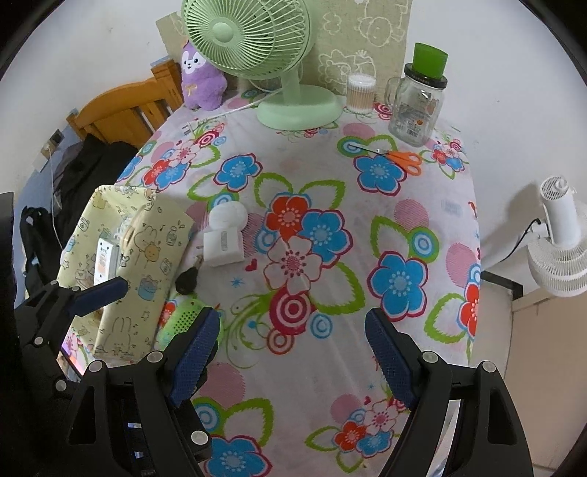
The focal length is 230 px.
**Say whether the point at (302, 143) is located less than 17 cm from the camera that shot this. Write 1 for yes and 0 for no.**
0

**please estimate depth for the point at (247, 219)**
Approximately 0.293 m.

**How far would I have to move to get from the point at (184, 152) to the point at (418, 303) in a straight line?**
roughly 0.471 m

